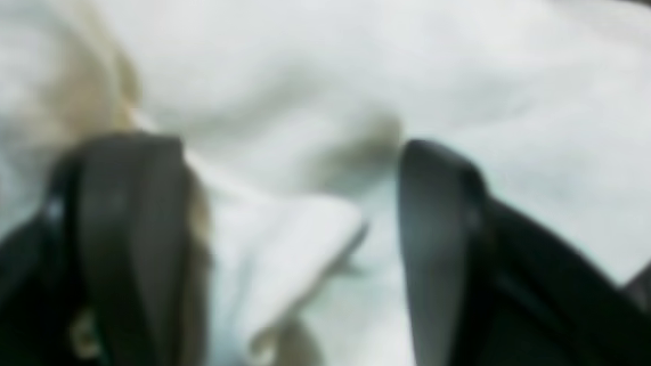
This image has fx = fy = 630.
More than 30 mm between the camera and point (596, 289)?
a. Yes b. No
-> a. Yes
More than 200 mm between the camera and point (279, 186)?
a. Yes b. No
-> b. No
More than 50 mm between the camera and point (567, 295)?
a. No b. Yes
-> b. Yes
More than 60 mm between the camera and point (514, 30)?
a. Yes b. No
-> a. Yes
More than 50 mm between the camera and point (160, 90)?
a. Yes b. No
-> a. Yes
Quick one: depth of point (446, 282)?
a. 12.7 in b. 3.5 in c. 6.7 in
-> b. 3.5 in
